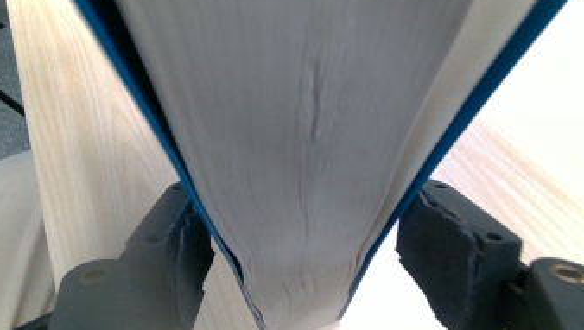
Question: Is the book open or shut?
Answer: Shut

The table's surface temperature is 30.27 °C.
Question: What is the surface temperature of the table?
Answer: 30.27 °C

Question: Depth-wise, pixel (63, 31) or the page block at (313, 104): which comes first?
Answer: The page block at (313, 104)

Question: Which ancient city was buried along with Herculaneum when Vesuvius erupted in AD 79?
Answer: Pompeii

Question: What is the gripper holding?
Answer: A thick book

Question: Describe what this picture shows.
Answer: A thick closed book with a blue cover is held between two black gripper fingers, with its page edges facing the camera, above a light wood-grain surface.

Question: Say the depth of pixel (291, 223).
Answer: ~8.1 centimetres

